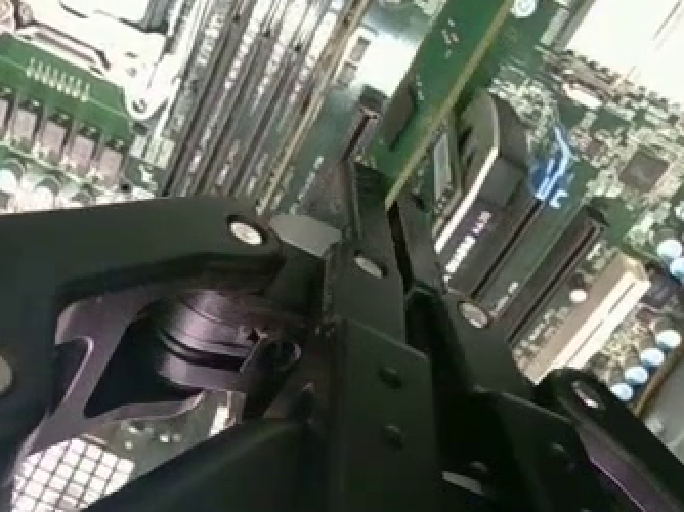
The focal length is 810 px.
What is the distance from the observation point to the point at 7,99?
0.874ft

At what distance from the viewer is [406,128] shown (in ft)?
0.579

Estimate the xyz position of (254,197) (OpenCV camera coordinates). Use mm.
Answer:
(-30, -20, 277)

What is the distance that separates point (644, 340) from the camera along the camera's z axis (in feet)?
0.944

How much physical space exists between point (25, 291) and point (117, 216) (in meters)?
0.023

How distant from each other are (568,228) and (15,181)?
19.0cm

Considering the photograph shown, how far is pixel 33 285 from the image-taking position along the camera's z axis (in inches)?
3.37

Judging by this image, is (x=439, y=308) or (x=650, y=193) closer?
(x=439, y=308)

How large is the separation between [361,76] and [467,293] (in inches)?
3.33

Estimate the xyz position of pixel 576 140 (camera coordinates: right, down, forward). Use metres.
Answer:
(0.074, -0.036, 0.258)

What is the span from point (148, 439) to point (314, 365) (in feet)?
0.745

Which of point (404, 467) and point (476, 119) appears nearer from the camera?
point (404, 467)

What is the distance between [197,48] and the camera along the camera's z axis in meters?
0.252

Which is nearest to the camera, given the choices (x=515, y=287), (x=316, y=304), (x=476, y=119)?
(x=316, y=304)

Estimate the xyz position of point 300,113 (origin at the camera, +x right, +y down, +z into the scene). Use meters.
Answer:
(-0.014, -0.046, 0.261)

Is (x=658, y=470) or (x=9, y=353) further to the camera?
(x=658, y=470)

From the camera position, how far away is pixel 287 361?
120 mm

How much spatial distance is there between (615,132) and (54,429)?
0.686 ft

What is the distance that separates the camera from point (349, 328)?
0.338 feet

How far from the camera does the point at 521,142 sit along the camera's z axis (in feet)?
0.656

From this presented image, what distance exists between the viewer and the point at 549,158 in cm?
24.9

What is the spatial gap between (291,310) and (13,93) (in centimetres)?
18.7

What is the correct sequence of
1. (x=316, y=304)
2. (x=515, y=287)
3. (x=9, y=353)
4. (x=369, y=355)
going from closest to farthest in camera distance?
(x=9, y=353) < (x=369, y=355) < (x=316, y=304) < (x=515, y=287)
